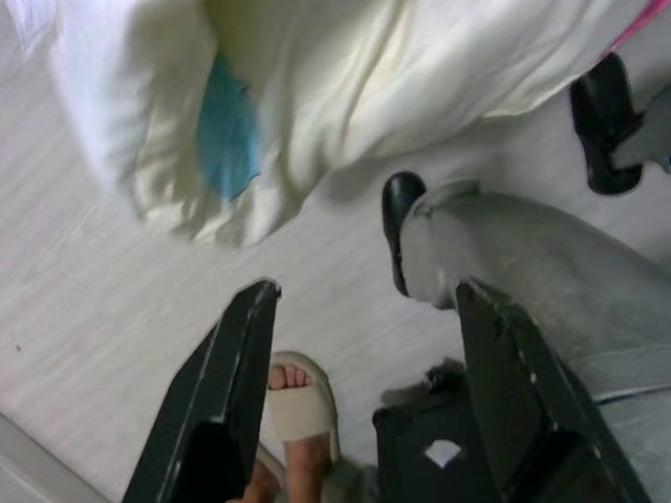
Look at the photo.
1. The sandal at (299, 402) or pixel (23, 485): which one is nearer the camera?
sandal at (299, 402)
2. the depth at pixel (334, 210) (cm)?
63.8
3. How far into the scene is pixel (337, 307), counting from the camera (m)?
0.676
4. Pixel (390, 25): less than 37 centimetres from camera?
yes
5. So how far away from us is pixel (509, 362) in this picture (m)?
0.082
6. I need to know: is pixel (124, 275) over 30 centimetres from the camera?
yes
